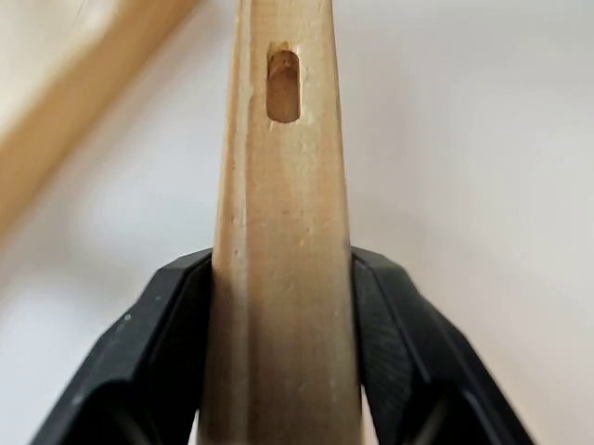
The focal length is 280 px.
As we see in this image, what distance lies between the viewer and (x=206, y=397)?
0.068m

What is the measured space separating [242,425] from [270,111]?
92 millimetres

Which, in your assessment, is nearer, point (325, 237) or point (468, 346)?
point (468, 346)

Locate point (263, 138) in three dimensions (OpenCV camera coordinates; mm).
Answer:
(-8, -31, 89)

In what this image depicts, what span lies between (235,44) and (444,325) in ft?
0.368

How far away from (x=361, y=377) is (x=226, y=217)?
2.26 inches

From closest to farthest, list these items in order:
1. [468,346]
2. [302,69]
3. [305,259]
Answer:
1. [468,346]
2. [305,259]
3. [302,69]

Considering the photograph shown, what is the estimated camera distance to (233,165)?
0.291ft

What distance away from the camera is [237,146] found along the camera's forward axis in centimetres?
9.0

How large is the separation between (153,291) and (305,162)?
5.6cm

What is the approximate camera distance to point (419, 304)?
0.060m

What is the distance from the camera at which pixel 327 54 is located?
102mm

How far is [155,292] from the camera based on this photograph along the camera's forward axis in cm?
6.6

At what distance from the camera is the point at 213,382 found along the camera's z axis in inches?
2.70

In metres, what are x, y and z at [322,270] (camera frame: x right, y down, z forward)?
(0.009, 0.009, 0.077)

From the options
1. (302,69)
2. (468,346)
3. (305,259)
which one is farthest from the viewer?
(302,69)

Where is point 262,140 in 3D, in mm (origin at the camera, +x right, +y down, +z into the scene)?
(-9, -31, 89)

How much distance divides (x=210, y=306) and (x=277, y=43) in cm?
9.4

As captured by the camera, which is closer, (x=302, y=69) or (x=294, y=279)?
(x=294, y=279)

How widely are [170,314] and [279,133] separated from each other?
2.43 inches

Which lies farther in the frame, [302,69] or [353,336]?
[302,69]

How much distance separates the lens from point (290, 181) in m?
0.086

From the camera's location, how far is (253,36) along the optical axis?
0.336 ft
